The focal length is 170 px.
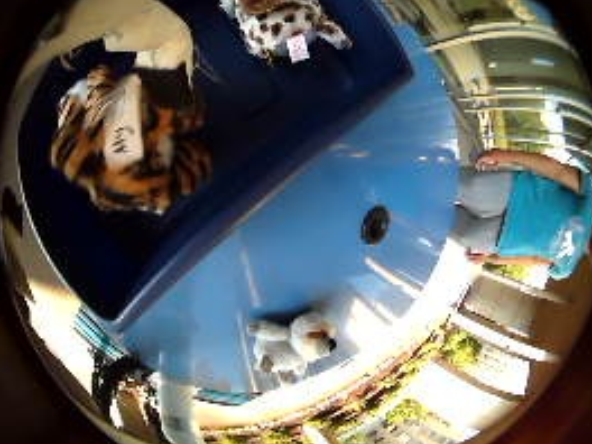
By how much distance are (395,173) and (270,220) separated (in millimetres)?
249

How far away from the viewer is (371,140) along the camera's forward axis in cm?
23.4

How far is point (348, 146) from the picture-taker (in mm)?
221

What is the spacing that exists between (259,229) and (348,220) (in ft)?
0.460

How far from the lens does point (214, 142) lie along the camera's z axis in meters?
0.150

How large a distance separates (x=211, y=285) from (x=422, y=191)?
1.518 ft

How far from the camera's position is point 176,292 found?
0.614 ft

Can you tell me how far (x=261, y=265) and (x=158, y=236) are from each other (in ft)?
0.425

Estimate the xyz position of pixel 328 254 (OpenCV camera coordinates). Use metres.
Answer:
(0.051, 0.052, 0.266)

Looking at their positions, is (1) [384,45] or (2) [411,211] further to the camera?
(2) [411,211]

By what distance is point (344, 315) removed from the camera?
1.124 ft

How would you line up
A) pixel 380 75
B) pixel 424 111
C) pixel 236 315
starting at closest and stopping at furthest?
pixel 380 75
pixel 236 315
pixel 424 111

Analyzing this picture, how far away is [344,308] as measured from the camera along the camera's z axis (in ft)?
1.092

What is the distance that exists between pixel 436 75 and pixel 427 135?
0.234 m

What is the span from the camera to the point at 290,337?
0.242 metres

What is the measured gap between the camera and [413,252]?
0.405 metres

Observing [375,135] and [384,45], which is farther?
[375,135]

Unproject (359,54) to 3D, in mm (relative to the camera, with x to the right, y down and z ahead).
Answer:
(80, -202, 135)

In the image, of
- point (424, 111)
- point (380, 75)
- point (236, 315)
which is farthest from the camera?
point (424, 111)

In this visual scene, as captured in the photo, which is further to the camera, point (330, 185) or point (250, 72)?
point (330, 185)

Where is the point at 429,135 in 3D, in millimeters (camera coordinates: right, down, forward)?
(330, -196, 305)

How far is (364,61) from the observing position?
140 mm

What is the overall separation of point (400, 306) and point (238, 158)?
0.632m
